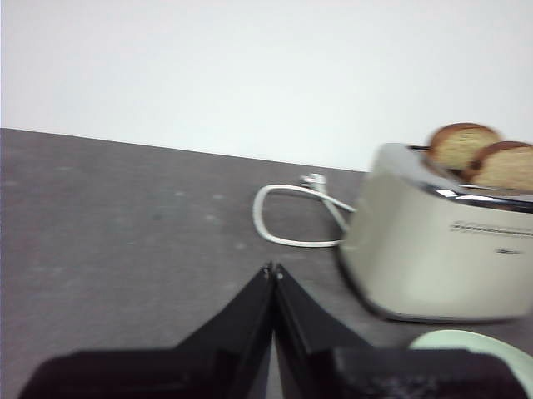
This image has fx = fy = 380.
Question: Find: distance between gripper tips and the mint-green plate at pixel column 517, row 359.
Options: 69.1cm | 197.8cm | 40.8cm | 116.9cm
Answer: 40.8cm

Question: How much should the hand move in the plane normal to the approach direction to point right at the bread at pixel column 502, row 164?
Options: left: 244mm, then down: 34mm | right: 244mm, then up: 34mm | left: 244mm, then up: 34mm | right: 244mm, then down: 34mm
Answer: right: 244mm, then down: 34mm

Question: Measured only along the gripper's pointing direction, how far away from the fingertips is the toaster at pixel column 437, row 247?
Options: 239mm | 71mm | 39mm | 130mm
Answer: 239mm

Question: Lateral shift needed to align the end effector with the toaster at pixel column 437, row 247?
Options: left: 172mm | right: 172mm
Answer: right: 172mm

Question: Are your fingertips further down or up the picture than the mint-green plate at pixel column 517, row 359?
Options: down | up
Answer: up

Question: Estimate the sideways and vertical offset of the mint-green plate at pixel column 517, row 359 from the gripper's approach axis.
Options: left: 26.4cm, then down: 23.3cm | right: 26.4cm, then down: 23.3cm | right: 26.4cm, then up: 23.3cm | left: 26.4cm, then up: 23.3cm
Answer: right: 26.4cm, then down: 23.3cm

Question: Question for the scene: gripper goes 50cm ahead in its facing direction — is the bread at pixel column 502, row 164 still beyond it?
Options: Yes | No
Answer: No

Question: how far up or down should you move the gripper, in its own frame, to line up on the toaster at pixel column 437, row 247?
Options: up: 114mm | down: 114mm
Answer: down: 114mm

